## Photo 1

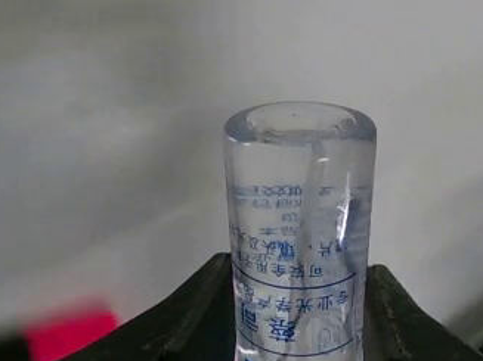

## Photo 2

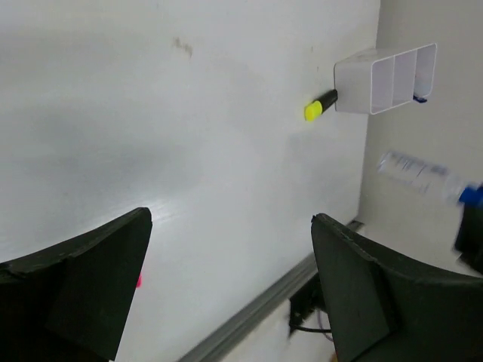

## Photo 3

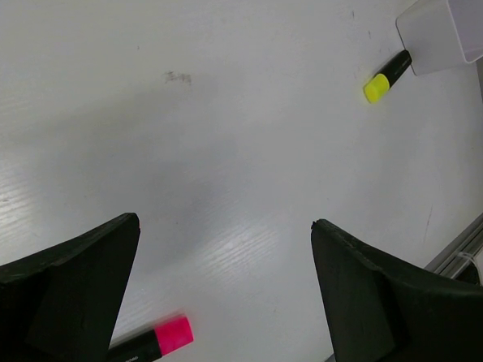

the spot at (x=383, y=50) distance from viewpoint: 44.7 centimeters
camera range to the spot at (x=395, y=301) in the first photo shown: 10.5 centimeters
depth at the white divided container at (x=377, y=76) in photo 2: 54.5 centimeters
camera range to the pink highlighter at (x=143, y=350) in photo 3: 27.5 centimeters
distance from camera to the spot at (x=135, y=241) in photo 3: 14.8 centimeters
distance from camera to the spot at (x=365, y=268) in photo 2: 8.2 centimeters
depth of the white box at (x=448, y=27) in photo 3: 41.0 centimeters
